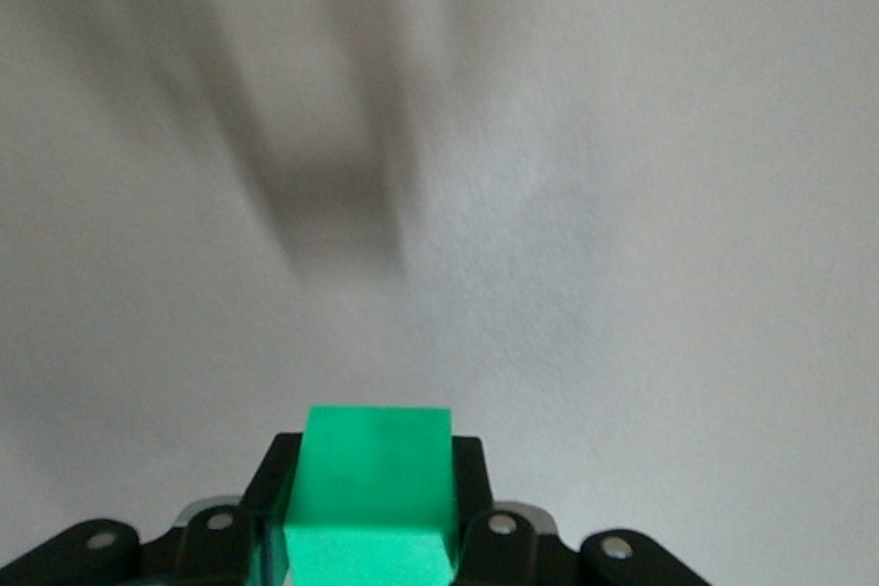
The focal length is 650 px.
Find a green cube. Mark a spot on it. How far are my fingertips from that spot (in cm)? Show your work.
Where the fingertips would meet: pixel (376, 500), depth ≈ 16.4 cm
Green cube: pixel (374, 515), depth ≈ 12.5 cm
Ahead = object depth − fingertip depth = 12.5 − 16.4 = -3.9 cm
Right of the fingertips ≈ 0.2 cm
Down from the fingertips ≈ -1.2 cm
Total distance = √(ahead² + right² + down²) = √((-3.9)² + 0.2² + (-1.2)²) = 4.1 cm
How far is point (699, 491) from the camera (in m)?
0.28
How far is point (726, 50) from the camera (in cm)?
17.1
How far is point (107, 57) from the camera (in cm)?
17.2
